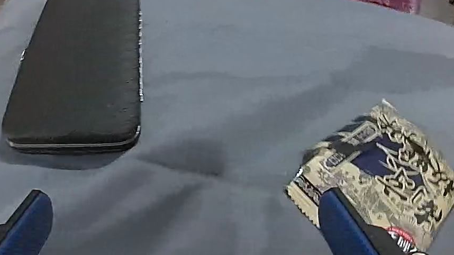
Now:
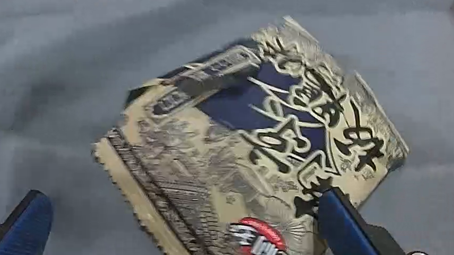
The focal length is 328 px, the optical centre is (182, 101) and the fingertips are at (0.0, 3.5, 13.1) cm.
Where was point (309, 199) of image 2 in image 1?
[423, 213]
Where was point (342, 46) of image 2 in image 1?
[417, 117]
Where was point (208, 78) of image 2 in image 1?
[359, 143]
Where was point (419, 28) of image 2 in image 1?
out of view
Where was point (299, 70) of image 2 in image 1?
[401, 138]
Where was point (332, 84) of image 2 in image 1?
[421, 145]
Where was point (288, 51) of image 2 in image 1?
[391, 124]
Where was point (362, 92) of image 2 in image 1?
[437, 150]
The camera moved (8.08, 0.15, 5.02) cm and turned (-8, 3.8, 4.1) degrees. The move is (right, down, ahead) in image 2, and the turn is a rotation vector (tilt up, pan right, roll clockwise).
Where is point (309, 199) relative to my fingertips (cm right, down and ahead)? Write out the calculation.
Match in image 1: (423, 213)
Lens distortion: too large to triangulate
Estimated depth ~ 10.5 cm
Right of the camera ~ 4.4 cm
Down from the camera ~ 3.4 cm
Offset = (right, down, depth) - fingertips = (4.4, 3.4, 10.5) - (0.0, 3.5, 13.1) = (4.4, -0.1, -2.6) cm
Between the fingers? maybe
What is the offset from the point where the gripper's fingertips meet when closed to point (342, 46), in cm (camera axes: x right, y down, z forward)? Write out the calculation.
Match in image 1: (417, 117)
Lens distortion: too large to triangulate
Estimated depth ~ 17.0 cm
Right of the camera ~ 9.1 cm
Down from the camera ~ -3.1 cm
Offset = (right, down, depth) - fingertips = (9.1, -3.1, 17.0) - (0.0, 3.5, 13.1) = (9.1, -6.6, 3.9) cm
Between the fingers? no
